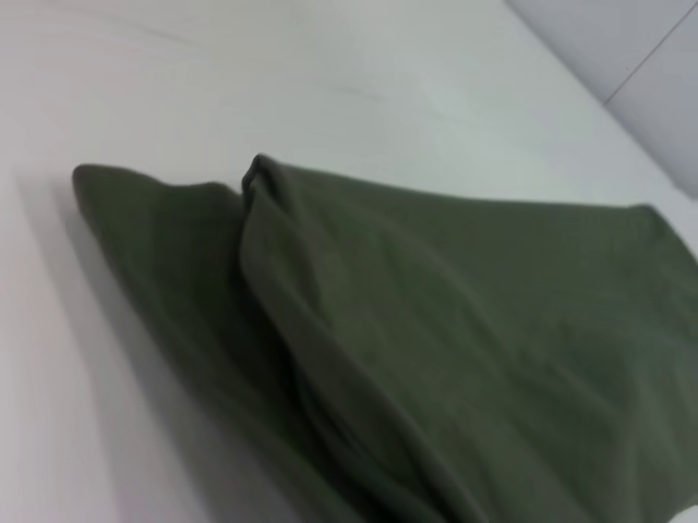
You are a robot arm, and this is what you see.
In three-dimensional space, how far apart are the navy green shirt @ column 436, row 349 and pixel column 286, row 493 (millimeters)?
119mm

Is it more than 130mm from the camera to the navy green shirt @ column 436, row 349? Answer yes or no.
Yes

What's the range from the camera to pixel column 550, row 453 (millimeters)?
307mm

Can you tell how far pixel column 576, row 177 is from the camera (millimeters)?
672mm

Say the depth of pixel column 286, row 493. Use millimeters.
221mm

